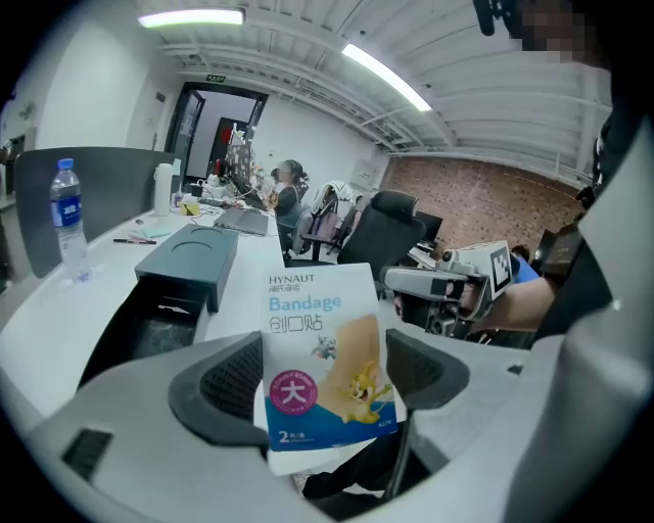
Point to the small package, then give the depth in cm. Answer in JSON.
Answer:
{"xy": [325, 358], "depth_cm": 8.2}

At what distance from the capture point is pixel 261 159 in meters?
2.617

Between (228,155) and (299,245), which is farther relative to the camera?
(299,245)

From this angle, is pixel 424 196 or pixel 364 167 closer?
pixel 424 196

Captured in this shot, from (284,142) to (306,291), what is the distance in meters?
3.549

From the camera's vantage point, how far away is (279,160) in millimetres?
2735

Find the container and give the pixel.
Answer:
(153, 321)

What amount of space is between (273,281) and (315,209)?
1520mm

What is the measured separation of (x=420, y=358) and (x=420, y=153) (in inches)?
147.05

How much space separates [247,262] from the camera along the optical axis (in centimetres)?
40.9

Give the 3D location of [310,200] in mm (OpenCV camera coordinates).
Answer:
(-365, -1372, 3345)

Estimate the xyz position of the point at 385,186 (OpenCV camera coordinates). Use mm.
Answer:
(1468, -1851, 3453)

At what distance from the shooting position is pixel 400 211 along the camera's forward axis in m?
0.858

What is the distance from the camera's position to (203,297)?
0.692ft

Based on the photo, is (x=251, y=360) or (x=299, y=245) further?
(x=299, y=245)

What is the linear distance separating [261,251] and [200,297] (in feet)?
0.972

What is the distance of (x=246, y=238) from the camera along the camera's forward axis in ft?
1.770

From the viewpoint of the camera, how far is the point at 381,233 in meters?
0.965

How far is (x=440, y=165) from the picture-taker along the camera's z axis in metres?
2.225
